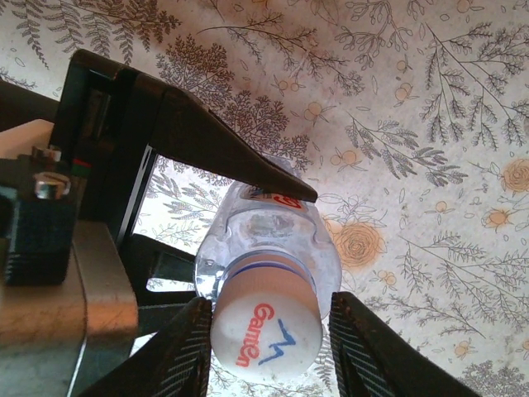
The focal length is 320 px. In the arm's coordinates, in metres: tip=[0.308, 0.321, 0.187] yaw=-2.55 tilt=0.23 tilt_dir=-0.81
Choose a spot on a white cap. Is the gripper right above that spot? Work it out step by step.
White cap: at (264, 339)
Going straight down, the gripper lands at: (272, 309)
Offset right in the image ≈ -0.002 m
Offset up in the image ≈ -0.003 m
Image right, in the arm's axes = (cos(yaw), sin(yaw)) = (cos(-2.55), sin(-2.55)) = (-0.830, -0.558)
Image up, in the arm's axes = (-sin(yaw), cos(yaw)) = (0.558, -0.830)
Move = offset right · image right + offset up · image up = -0.002 · (-0.830, -0.558) + (-0.003) · (0.558, -0.830) = (0.000, 0.004) m
New position = tip + move = (0.308, 0.321) + (0.000, 0.004) = (0.308, 0.325) m
Distance to move = √(0.000² + 0.004²) = 0.004 m
Lined up (within 0.02 m)? 0.004 < 0.02, so yes
